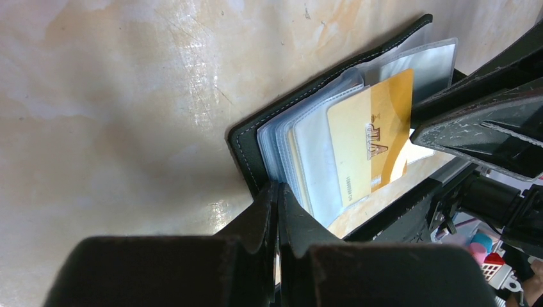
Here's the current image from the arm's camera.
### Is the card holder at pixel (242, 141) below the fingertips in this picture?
No.

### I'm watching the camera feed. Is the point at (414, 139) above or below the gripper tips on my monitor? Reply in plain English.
In the image, the point at (414, 139) is above the gripper tips.

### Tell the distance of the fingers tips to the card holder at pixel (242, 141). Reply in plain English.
That's about 0.038 metres.

